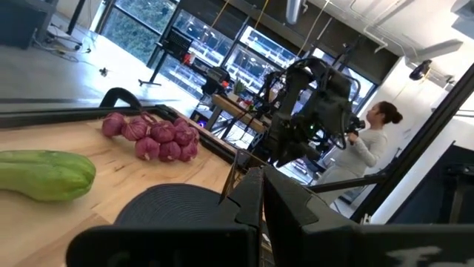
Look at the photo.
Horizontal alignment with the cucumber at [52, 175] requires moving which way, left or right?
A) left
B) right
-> A
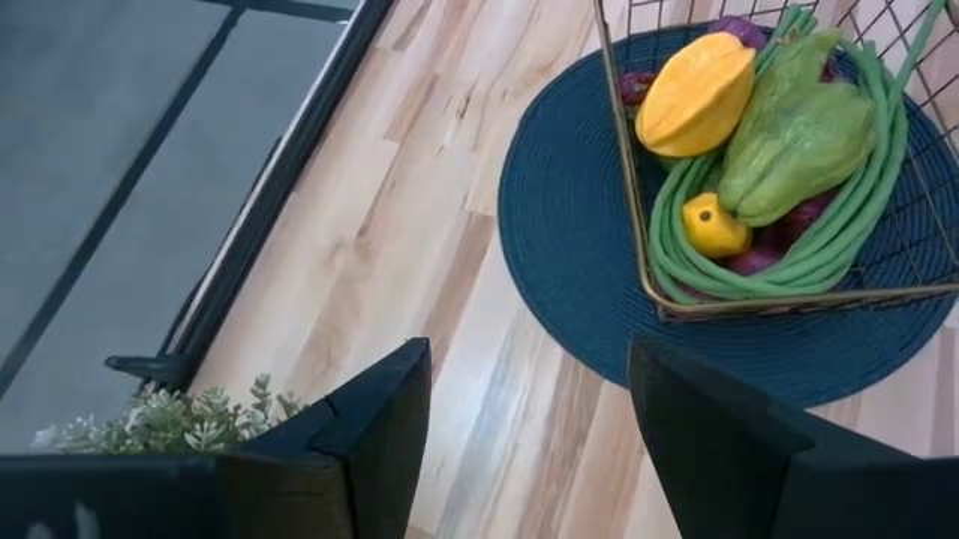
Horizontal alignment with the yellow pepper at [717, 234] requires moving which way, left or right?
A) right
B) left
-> A
